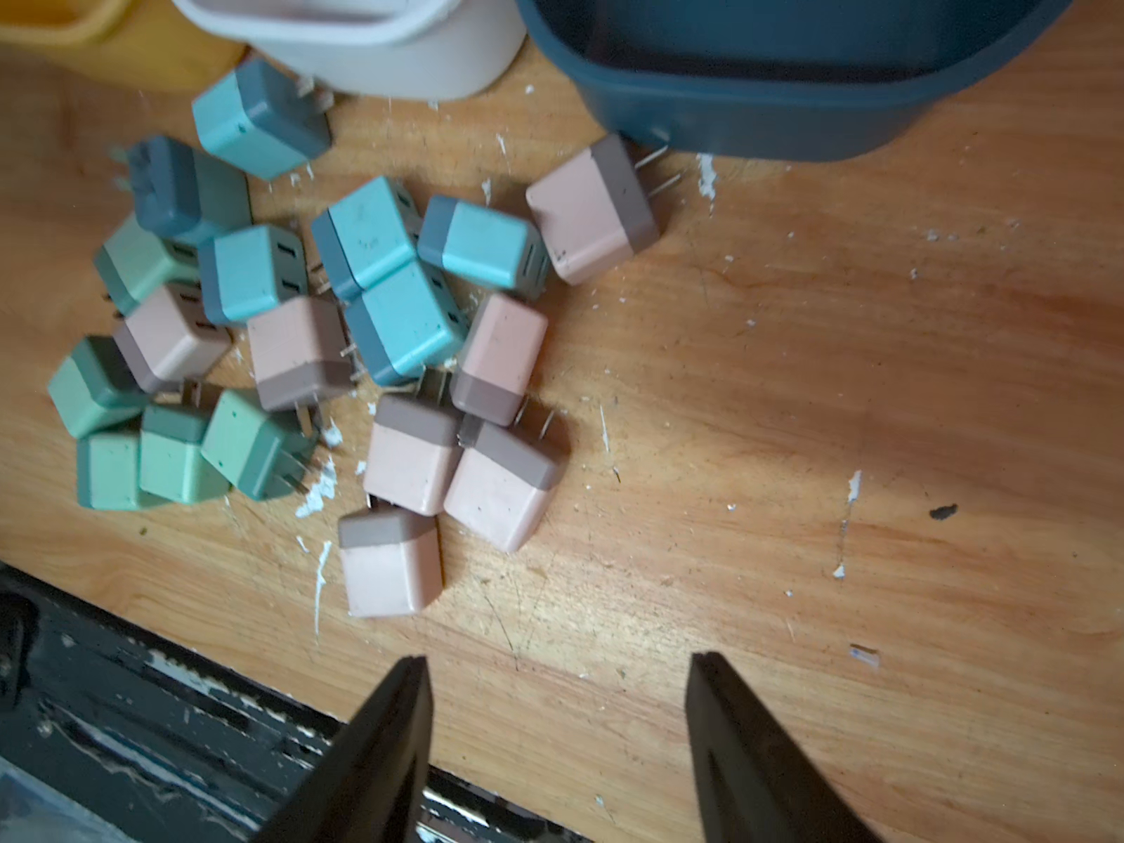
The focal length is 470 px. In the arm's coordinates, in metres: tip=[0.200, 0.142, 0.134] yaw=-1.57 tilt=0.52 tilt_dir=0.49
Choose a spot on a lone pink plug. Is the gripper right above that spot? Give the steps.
Lone pink plug: at (391, 561)
Going straight down, the gripper lands at: (633, 527)
Gap right in the picture ≈ -0.110 m
Gap up in the picture ≈ -0.017 m
Picture right, in the arm's axes = (cos(yaw), sin(yaw)) = (cos(-1.57), sin(-1.57)) = (0.001, -1.000)
Picture up, in the arm's axes = (-sin(yaw), cos(yaw)) = (1.000, 0.001)
Move = gap right × picture right + gap up × picture up = -0.110 × (0.001, -1.000) + (-0.017) × (1.000, 0.001) = (-0.017, 0.110) m
Target = tip + move = (0.200, 0.142) + (-0.017, 0.110) = (0.183, 0.252) m
Length of the move = √((-0.017)² + 0.110²) = 0.111 m
Lined up (within 0.02 m)? 0.111 ≥ 0.02, so no
